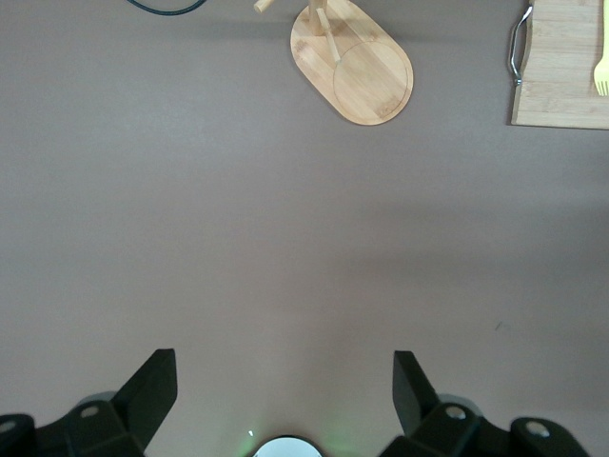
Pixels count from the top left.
### Depth to the spot at (x=501, y=283), please.
1: 66.6 centimetres 2: 6.3 centimetres 3: 30.4 centimetres 4: 13.9 centimetres
1

### I want to know how far the spot at (x=501, y=283) is from the spot at (x=245, y=82).
1: 40.3 centimetres 2: 57.1 centimetres
2

### From the camera, how far is the spot at (x=318, y=246)?
1: 65.6 centimetres 2: 97.3 centimetres 3: 144.4 centimetres 4: 44.2 centimetres
1

### Please determine how far apart the spot at (x=206, y=376) and the spot at (x=475, y=129) are.
1: 66.0 centimetres 2: 106.8 centimetres
1

### Which lies at the greater depth: the spot at (x=206, y=376) or the spot at (x=245, y=82)?
1: the spot at (x=206, y=376) 2: the spot at (x=245, y=82)
1

